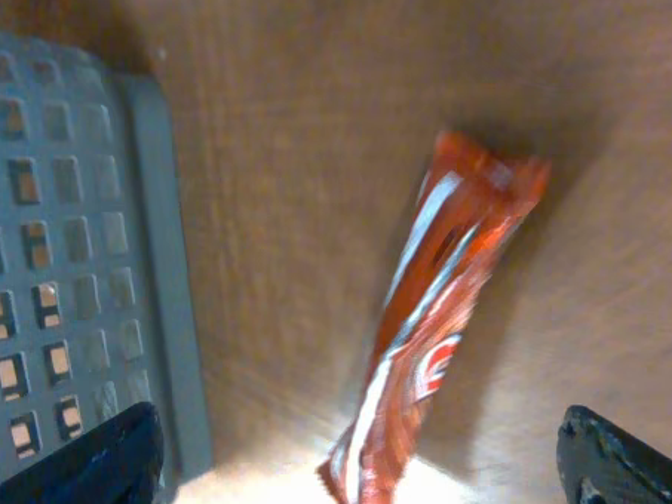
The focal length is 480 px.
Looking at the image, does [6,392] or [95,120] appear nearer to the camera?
[6,392]

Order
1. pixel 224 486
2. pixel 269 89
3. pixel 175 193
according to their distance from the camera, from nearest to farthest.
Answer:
pixel 269 89
pixel 175 193
pixel 224 486

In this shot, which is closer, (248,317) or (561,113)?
(561,113)

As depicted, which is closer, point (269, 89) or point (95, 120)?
point (269, 89)

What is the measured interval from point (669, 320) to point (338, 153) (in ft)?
0.488

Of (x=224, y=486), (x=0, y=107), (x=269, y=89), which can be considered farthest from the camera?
(x=224, y=486)

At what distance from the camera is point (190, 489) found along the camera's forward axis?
441 mm

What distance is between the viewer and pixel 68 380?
1.015ft

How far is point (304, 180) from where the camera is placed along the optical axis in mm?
250

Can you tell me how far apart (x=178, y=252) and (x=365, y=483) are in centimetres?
23.2

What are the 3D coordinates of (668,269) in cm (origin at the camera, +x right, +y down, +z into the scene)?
(9.6, 0.5, 13.4)

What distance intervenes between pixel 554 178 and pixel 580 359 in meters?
0.061

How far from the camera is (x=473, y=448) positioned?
19.7cm

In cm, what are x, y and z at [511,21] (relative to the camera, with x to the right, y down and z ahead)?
(5.8, -7.6, 15.6)

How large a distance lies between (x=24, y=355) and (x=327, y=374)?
0.181 m

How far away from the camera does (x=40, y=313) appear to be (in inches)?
11.69

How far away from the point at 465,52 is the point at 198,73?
199 mm

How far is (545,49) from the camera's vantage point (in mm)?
150

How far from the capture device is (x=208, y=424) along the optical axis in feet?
1.270

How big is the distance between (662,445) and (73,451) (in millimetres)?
159

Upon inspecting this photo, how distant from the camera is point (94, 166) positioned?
0.318 metres

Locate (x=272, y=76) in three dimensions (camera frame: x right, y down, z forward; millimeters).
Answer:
(-33, -93, 255)

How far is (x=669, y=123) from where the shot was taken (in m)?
0.128
